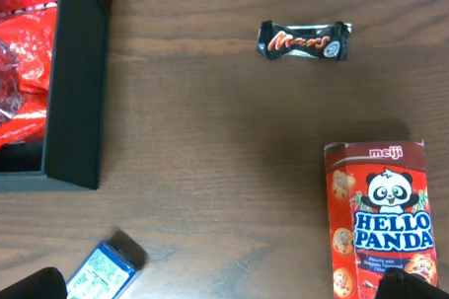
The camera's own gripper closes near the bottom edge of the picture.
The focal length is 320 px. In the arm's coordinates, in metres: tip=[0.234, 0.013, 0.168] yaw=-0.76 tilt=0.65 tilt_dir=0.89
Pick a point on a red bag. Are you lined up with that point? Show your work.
Red bag: at (16, 23)
Spot straight below the gripper: (232, 263)
Error right in the picture ≈ -0.176 m
Error up in the picture ≈ 0.190 m
Picture right, in the arm's axes = (cos(yaw), sin(yaw)) = (cos(-0.76), sin(-0.76)) = (0.725, -0.689)
Picture up, in the arm's axes = (-sin(yaw), cos(yaw)) = (0.689, 0.725)
Move = error right × picture right + error up × picture up = -0.176 × (0.725, -0.689) + 0.190 × (0.689, 0.725) = (0.003, 0.259) m
Target = tip + move = (0.234, 0.013) + (0.003, 0.259) = (0.237, 0.272) m
Distance to move = √(0.003² + 0.259²) = 0.259 m
Lined up (within 0.02 m)? 0.259 ≥ 0.02, so no
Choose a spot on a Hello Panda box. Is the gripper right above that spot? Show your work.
Hello Panda box: at (379, 212)
Spot straight below the gripper: (232, 263)
Error right in the picture ≈ 0.106 m
Error up in the picture ≈ 0.039 m
Picture right, in the arm's axes = (cos(yaw), sin(yaw)) = (cos(-0.76), sin(-0.76)) = (0.725, -0.689)
Picture up, in the arm's axes = (-sin(yaw), cos(yaw)) = (0.689, 0.725)
Move = error right × picture right + error up × picture up = 0.106 × (0.725, -0.689) + 0.039 × (0.689, 0.725) = (0.104, -0.045) m
Target = tip + move = (0.234, 0.013) + (0.104, -0.045) = (0.338, -0.032) m
Distance to move = √(0.104² + (-0.045)²) = 0.113 m
Lined up (within 0.02 m)? 0.113 ≥ 0.02, so no
